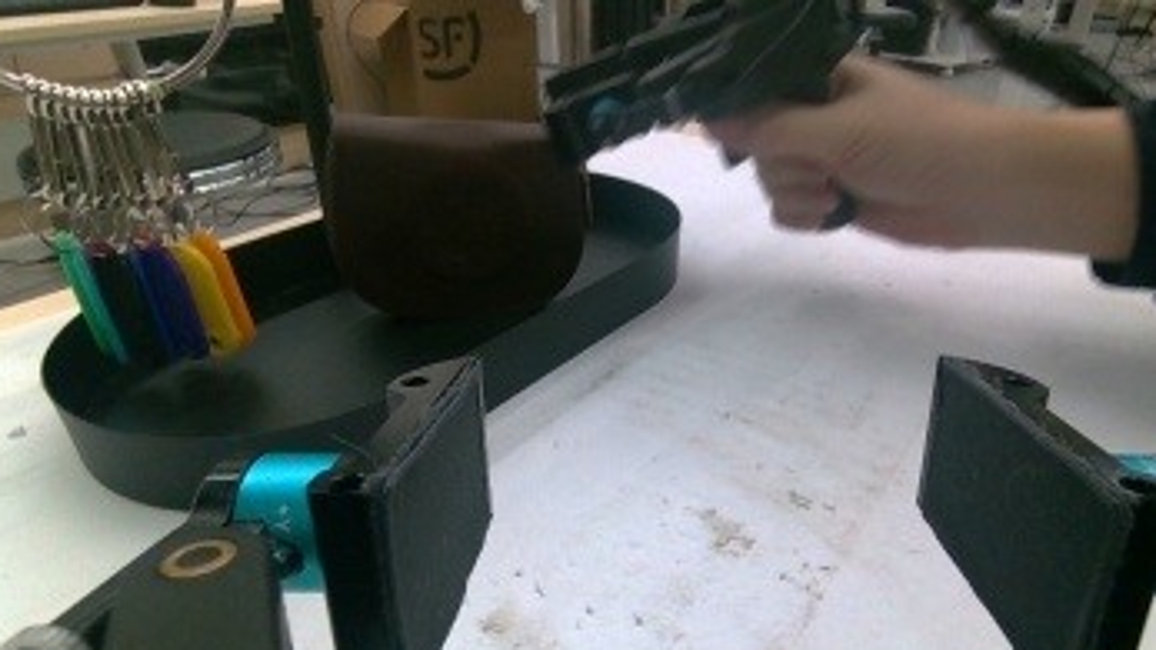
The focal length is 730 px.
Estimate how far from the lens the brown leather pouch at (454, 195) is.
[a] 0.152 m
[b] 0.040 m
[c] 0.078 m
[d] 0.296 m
[d]
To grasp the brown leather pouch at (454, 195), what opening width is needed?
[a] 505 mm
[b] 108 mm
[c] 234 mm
[b]
